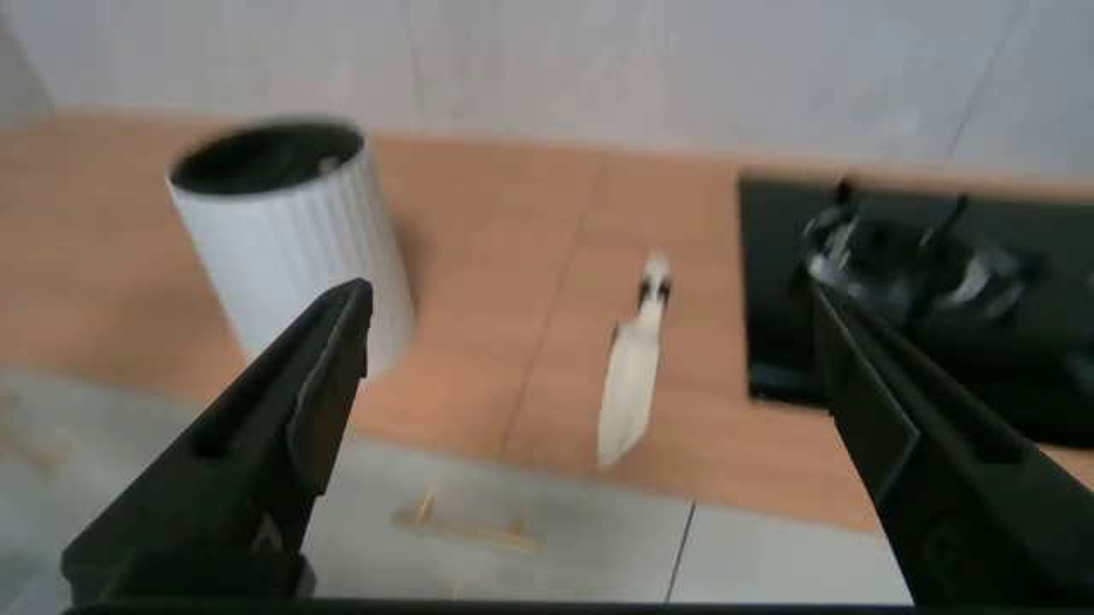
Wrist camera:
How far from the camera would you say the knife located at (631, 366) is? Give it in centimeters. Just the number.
50
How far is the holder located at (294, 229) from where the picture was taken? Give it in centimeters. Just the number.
38
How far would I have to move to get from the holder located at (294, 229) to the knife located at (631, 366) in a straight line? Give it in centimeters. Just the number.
29
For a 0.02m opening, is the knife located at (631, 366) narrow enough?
nope
